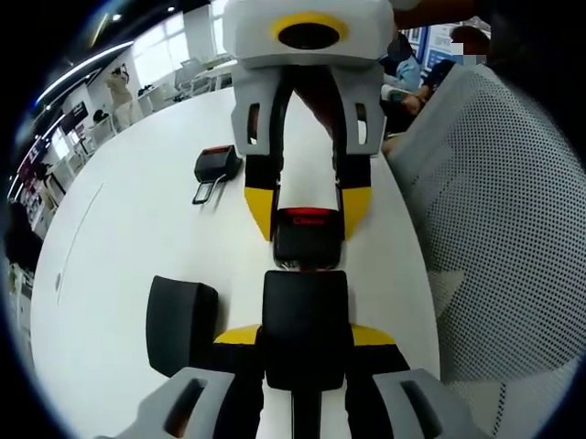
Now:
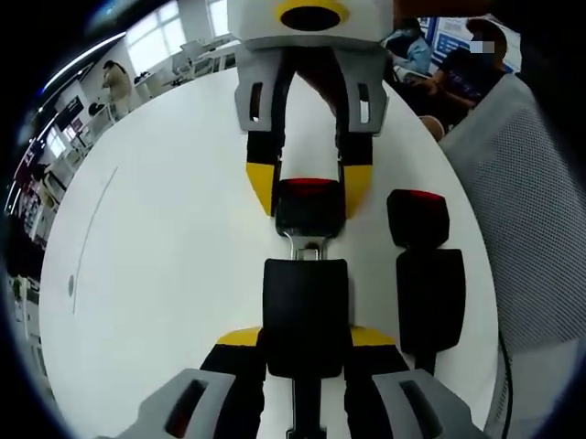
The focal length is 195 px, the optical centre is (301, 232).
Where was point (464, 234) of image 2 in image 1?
[394, 251]
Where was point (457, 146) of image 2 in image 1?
[404, 153]
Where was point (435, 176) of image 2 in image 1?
hidden
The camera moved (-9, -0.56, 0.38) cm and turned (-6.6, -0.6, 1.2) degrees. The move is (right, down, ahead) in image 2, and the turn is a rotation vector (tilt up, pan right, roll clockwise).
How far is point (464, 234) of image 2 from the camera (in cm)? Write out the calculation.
In image 1: (394, 251)
Lens distortion: too large to triangulate
Depth by eye ≈ 15.5 cm
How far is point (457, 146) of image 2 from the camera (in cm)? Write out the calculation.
In image 1: (404, 153)
Lens distortion: too large to triangulate
Depth by eye ≈ 19.1 cm
